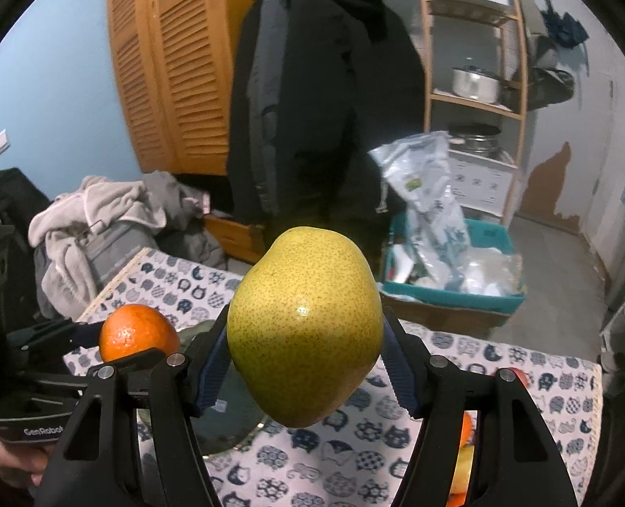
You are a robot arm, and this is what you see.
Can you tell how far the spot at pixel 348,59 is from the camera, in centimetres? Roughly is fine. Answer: It's roughly 44 cm from the lens.
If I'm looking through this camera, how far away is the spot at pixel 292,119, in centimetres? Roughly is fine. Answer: It's roughly 49 cm from the lens.
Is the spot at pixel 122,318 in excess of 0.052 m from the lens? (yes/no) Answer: Yes.
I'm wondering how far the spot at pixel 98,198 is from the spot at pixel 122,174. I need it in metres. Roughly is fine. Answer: They're about 0.60 m apart.
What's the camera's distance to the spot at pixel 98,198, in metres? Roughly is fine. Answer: That's 0.51 m.
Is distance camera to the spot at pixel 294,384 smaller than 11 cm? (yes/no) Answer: Yes.
